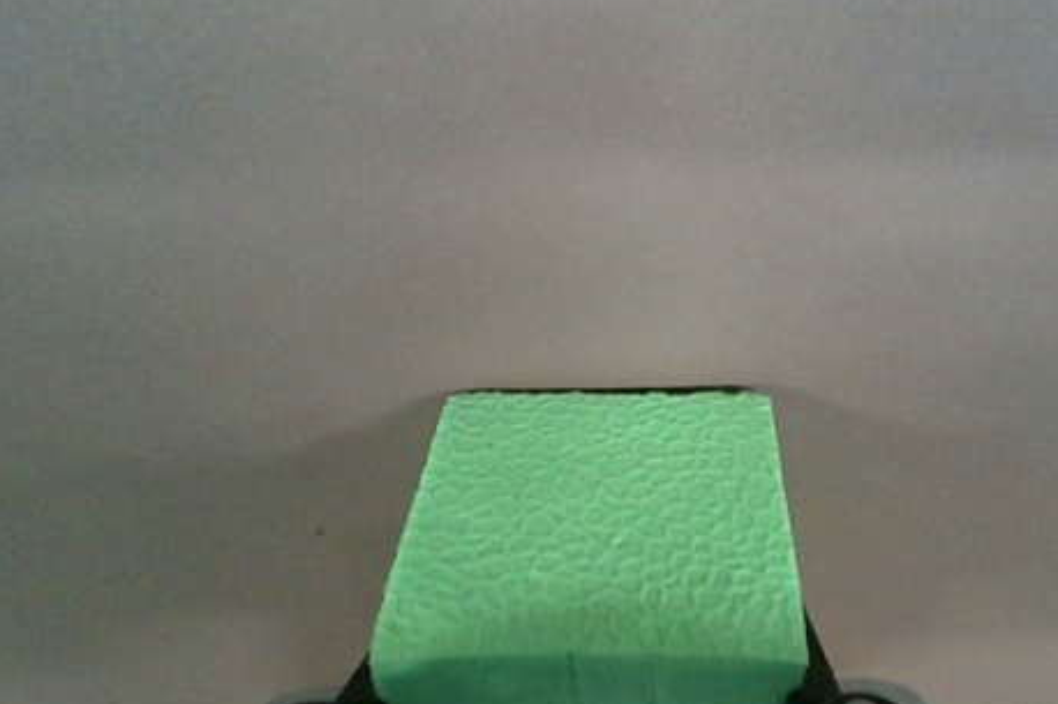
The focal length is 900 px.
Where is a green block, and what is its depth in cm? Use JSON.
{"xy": [590, 647], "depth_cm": 11.6}
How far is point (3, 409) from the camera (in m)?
0.163
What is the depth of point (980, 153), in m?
0.154
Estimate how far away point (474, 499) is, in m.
0.138
